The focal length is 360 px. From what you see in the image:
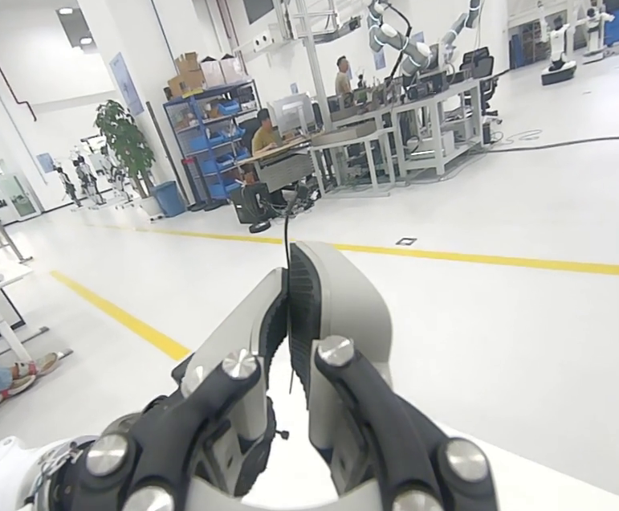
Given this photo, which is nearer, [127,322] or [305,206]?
[127,322]

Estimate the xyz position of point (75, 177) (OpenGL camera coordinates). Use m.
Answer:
(-4.785, 1.586, -6.986)

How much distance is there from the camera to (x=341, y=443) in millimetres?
85

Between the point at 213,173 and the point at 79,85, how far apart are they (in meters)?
4.059

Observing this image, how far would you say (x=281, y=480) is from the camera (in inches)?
18.49

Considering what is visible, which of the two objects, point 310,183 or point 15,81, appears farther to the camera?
point 15,81

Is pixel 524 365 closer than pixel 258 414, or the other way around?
pixel 258 414

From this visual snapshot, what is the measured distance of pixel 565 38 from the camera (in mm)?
5809

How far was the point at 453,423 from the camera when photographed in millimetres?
1273

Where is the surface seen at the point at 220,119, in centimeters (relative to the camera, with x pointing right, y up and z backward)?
(-124.5, 185.7, -486.6)

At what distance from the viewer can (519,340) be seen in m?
1.558

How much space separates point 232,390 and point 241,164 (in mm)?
4310

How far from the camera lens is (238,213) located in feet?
13.774

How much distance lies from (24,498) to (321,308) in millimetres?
296

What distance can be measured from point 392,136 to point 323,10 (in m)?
1.835

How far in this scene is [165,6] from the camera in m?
4.578

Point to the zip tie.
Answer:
[287, 239]

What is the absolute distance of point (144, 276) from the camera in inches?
134.99
